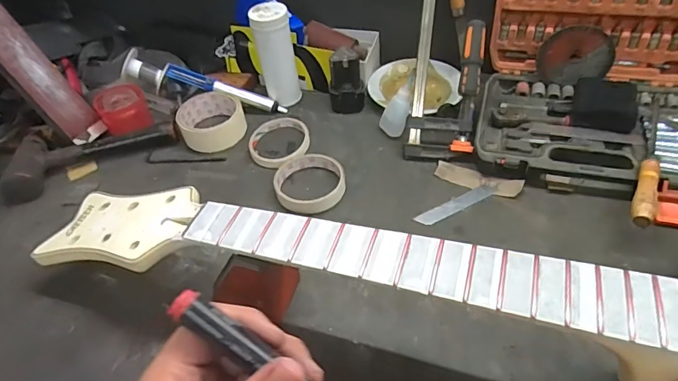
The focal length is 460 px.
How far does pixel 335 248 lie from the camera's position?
356mm

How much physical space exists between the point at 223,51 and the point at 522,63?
0.432 meters

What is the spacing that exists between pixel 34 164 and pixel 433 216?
19.78 inches

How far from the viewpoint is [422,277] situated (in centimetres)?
32.8

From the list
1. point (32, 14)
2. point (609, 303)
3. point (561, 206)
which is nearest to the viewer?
point (609, 303)

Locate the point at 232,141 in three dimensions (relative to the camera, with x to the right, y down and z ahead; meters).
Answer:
(-0.143, -0.067, 0.621)

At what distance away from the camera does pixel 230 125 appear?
616 mm

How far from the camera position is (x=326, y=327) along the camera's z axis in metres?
0.429

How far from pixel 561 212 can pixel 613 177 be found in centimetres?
6.8

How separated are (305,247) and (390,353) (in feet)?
0.438

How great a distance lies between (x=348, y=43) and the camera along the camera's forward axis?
70.5 centimetres

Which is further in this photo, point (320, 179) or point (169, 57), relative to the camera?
point (169, 57)

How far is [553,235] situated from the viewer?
48.1 centimetres

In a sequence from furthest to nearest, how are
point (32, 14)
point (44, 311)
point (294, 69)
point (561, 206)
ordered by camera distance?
point (32, 14)
point (294, 69)
point (561, 206)
point (44, 311)

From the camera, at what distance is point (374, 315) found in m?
0.431

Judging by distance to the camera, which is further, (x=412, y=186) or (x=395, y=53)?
(x=395, y=53)

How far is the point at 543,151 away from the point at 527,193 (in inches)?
2.25

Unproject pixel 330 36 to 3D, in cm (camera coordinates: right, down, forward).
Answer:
(-1.2, -23.3, 69.9)

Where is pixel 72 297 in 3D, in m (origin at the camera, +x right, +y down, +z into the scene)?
(-0.267, 0.108, 0.465)

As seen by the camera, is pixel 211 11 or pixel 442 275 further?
pixel 211 11

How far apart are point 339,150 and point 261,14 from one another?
0.662 feet

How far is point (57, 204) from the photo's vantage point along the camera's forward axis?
56.3 centimetres

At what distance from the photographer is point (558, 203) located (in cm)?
50.5
